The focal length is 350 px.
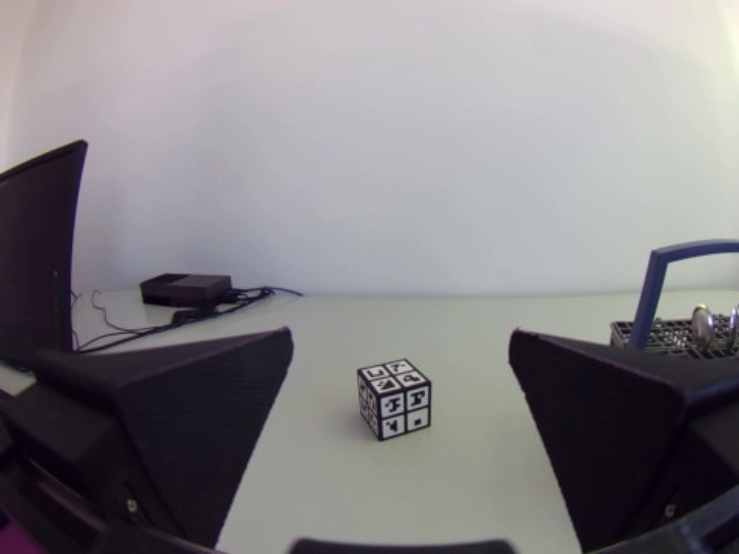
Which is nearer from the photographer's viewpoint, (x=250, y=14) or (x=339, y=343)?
(x=339, y=343)

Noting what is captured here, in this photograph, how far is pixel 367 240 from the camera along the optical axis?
2.043 ft

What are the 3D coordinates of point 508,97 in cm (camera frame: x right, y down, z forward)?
(23.7, -30.9, 51.0)

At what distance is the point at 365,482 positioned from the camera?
0.801 feet

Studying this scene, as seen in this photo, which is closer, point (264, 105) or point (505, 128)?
point (505, 128)

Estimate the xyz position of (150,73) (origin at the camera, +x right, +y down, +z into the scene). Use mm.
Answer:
(-521, -449, 583)

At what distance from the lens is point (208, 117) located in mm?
597

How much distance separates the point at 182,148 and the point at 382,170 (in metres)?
0.430

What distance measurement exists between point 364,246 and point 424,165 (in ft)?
0.590

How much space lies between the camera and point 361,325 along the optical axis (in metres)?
0.516

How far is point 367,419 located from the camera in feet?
1.009

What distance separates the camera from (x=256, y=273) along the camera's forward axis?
677 millimetres

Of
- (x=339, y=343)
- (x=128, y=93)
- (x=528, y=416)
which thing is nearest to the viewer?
(x=528, y=416)

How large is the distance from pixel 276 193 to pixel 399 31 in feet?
1.222

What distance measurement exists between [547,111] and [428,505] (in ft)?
1.988

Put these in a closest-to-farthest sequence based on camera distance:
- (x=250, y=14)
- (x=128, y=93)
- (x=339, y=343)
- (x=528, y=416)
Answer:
(x=528, y=416)
(x=339, y=343)
(x=250, y=14)
(x=128, y=93)

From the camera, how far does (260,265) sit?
670 mm

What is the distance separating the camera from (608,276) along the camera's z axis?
1.879 feet

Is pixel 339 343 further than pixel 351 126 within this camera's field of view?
No

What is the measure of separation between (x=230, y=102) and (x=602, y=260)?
0.792 metres

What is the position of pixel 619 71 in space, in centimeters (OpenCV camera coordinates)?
(47.0, -38.6, 44.9)

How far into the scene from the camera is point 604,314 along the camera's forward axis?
1.638 ft

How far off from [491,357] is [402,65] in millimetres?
492
